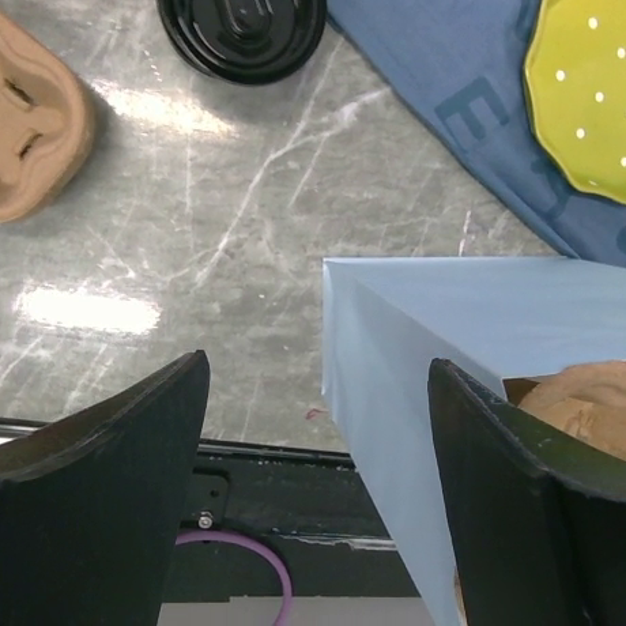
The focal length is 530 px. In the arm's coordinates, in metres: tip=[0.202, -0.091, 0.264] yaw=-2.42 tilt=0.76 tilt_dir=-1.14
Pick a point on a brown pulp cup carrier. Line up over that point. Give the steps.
Brown pulp cup carrier: at (0, 123)
Spot straight below the gripper: (242, 272)
Error right in the image ≈ -0.145 m
Error up in the image ≈ 0.097 m
Image right, in the arm's axes = (cos(yaw), sin(yaw)) = (cos(-2.42), sin(-2.42)) = (-0.751, -0.661)
Image up, in the arm's axes = (-sin(yaw), cos(yaw)) = (0.661, -0.751)
Move = error right × image right + error up × image up = -0.145 × (-0.751, -0.661) + 0.097 × (0.661, -0.751) = (0.173, 0.023) m
New position = tip + move = (0.202, -0.091) + (0.173, 0.023) = (0.375, -0.068) m
Distance to move = √(0.173² + 0.023²) = 0.175 m
Lined up to begin with (within 0.02 m)? 0.175 ≥ 0.02, so no
